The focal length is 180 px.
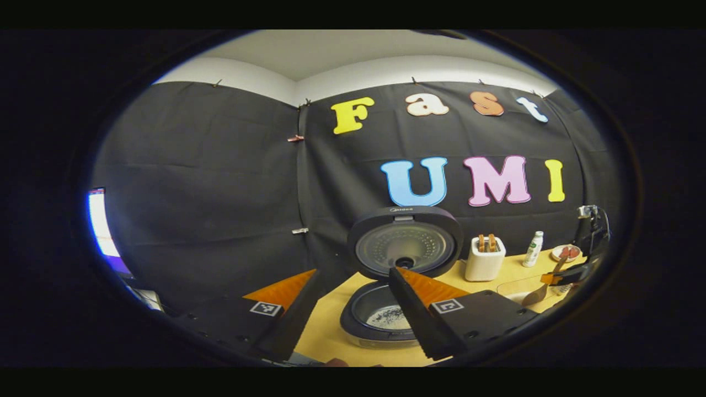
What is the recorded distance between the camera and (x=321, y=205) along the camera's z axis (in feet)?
3.514

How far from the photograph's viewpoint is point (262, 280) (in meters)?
0.797

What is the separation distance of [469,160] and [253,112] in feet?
4.070

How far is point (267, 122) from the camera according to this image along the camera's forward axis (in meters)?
0.901

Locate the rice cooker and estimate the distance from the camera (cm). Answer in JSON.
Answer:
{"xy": [381, 317], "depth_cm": 34.3}

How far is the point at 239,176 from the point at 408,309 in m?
0.941

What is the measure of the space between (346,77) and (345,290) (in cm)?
160.3

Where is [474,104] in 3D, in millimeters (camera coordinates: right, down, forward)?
(659, -597, 651)

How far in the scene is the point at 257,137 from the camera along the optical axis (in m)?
0.847

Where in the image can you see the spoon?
(543, 289)

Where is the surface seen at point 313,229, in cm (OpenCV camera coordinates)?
(-26.1, 21.3, 110.4)

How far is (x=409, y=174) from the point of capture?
84.8 cm

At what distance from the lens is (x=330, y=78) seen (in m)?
1.160

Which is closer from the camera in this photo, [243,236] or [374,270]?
[374,270]

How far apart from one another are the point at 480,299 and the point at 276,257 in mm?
1033

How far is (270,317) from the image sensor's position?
6.1 centimetres

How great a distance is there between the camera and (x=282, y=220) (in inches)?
38.32

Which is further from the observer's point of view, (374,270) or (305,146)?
(305,146)

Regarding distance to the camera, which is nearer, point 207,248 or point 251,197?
point 207,248
